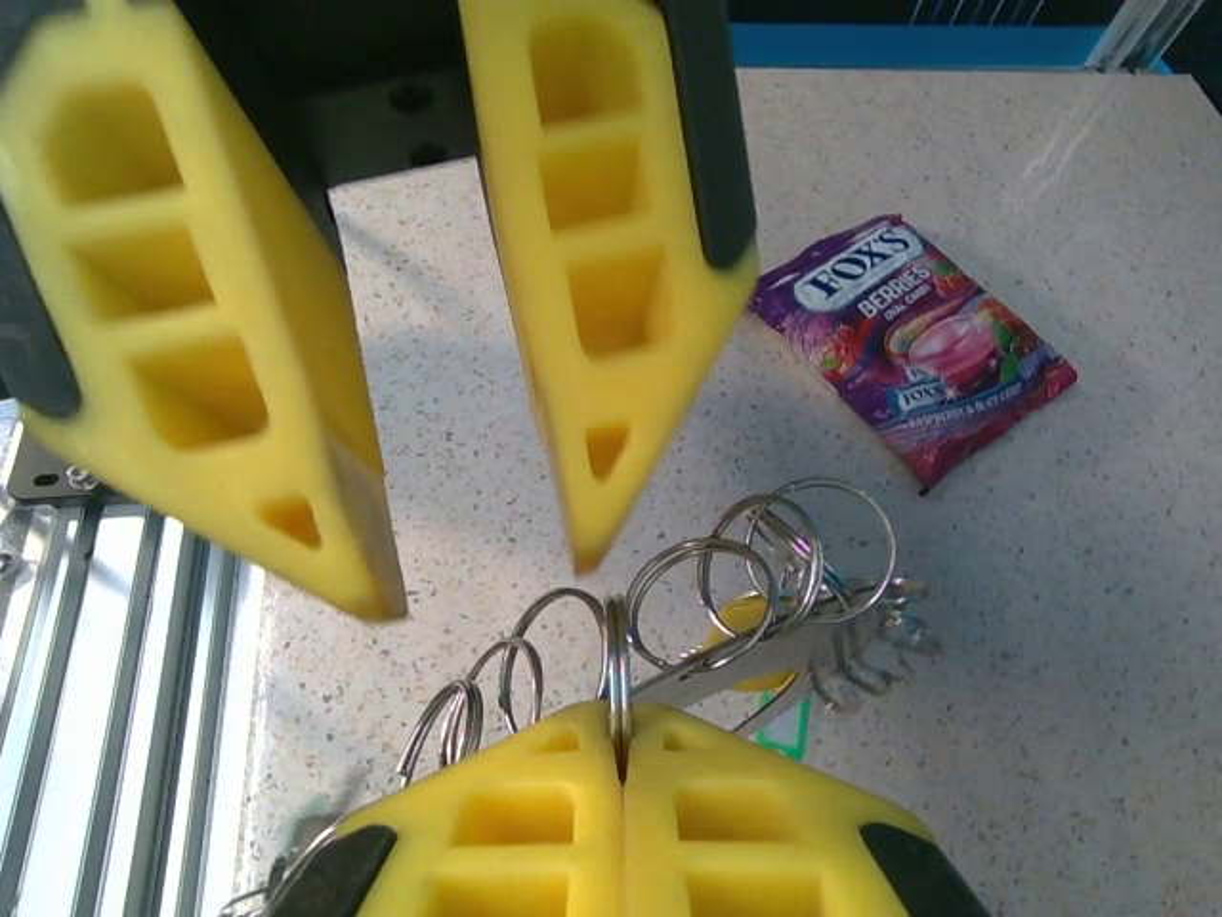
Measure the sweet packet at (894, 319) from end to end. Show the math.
Physical size ≈ 15.9 cm
Opposite edges: (820, 243), (1003, 432)
Size in the image = √((1003 - 820)² + (432 - 243)²) = 263 px
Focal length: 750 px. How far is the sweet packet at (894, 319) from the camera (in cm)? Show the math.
Distance from the camera = focal length · physical size / size in the image = 750 · 15.9 / 263 = 45.3 cm
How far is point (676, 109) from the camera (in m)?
0.08
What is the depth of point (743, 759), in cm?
7.5
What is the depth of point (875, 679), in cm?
35.0
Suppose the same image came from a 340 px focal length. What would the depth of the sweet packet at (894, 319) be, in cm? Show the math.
Distance from the camera = focal length · physical size / size in the image = 340 · 15.9 / 263 = 20.6 cm
